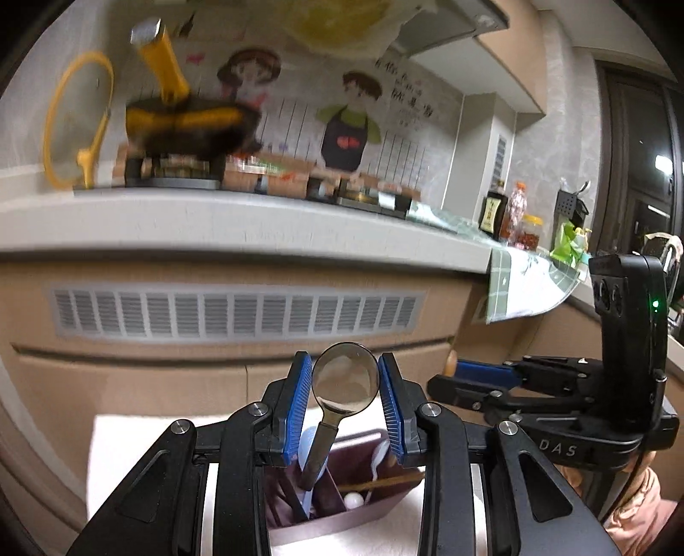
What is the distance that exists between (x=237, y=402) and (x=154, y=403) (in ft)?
0.451

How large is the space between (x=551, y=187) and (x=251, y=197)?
114.9 centimetres

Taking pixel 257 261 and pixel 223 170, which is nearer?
pixel 257 261

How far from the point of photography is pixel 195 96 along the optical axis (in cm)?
27.3

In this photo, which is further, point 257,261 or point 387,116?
point 387,116

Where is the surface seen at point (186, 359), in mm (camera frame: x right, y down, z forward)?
(-211, 94, 301)

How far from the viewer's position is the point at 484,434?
68mm

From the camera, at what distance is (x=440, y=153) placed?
99.1 cm

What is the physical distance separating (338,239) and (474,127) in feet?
3.474

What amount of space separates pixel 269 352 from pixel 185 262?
0.557ft

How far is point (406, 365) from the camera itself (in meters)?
0.504

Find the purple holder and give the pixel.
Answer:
[342,520]

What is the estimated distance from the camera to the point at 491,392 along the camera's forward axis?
12.9 cm

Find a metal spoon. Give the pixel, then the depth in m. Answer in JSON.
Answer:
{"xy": [344, 381], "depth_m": 0.126}

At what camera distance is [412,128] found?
889 millimetres

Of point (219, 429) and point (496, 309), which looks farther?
point (496, 309)

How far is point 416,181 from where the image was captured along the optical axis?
1.001 m

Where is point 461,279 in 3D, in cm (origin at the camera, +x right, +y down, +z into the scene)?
(23.2, -2.0, 47.9)

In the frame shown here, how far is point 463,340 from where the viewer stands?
57.4 centimetres
